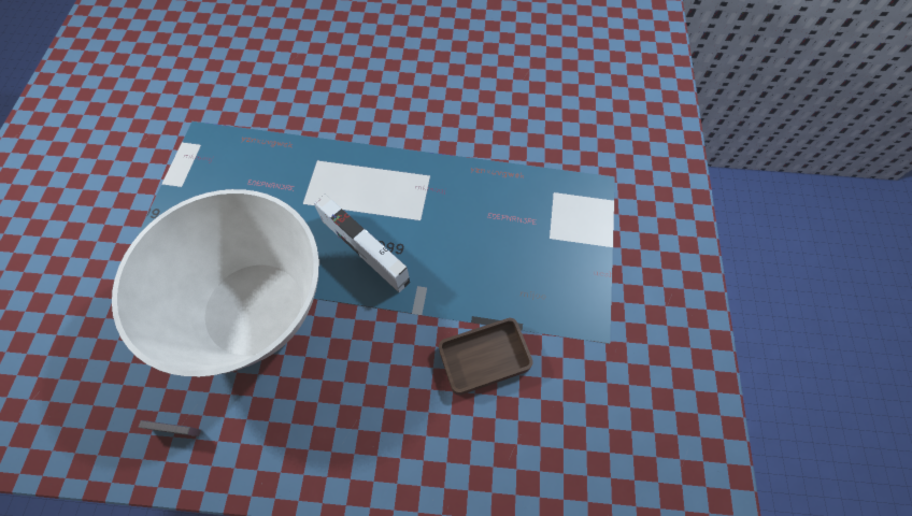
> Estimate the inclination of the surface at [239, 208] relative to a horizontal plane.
about 71 deg
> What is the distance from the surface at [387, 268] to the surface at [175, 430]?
about 27 centimetres
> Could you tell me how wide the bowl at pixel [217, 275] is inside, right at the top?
about 19 centimetres
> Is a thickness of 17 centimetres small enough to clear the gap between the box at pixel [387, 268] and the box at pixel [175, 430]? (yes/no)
yes
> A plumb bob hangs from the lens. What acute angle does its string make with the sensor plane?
about 65 deg
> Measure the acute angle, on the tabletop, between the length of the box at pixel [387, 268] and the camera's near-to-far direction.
about 47 deg
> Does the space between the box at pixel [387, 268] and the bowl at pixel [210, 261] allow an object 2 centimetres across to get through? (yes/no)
yes
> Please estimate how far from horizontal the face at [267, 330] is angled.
about 0 deg
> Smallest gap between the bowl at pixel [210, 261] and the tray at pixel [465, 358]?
about 14 centimetres
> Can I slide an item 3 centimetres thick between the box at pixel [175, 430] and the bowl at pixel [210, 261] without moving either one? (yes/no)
yes
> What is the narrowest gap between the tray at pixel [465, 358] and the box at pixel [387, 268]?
about 8 centimetres
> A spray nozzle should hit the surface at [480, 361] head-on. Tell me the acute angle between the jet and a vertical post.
about 0 deg
